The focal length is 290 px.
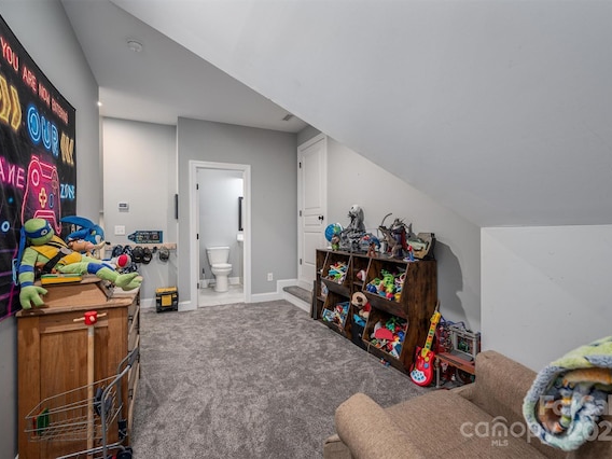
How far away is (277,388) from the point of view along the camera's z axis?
2.11m

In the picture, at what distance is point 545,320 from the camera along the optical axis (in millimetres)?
1369

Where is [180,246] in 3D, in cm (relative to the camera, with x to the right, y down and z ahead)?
(-184, 25, 420)

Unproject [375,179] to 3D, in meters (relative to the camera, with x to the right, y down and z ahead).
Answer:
(0.78, -0.56, 3.22)

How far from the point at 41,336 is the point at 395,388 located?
216cm

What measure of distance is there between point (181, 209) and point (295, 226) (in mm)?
1827

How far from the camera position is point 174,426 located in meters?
1.71

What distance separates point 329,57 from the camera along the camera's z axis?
1279 mm

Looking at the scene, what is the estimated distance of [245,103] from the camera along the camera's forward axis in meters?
3.74

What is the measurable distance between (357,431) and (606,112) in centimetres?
118

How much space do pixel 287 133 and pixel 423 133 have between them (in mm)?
3875

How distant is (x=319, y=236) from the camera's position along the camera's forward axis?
4348 mm

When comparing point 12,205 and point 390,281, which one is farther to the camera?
point 390,281

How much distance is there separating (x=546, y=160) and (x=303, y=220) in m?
3.84

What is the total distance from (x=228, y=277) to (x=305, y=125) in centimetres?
354

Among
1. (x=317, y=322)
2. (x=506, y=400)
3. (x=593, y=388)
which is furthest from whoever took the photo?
(x=317, y=322)

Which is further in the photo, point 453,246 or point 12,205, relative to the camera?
point 453,246

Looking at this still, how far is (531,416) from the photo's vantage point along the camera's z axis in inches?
24.2

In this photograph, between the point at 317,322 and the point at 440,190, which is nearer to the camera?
the point at 440,190

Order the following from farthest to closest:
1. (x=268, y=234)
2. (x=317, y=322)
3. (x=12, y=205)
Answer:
(x=268, y=234) → (x=317, y=322) → (x=12, y=205)

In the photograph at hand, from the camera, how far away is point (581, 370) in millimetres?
557

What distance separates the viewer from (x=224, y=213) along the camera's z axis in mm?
6058

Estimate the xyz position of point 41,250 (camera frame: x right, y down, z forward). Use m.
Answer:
(-1.32, 0.10, 1.43)
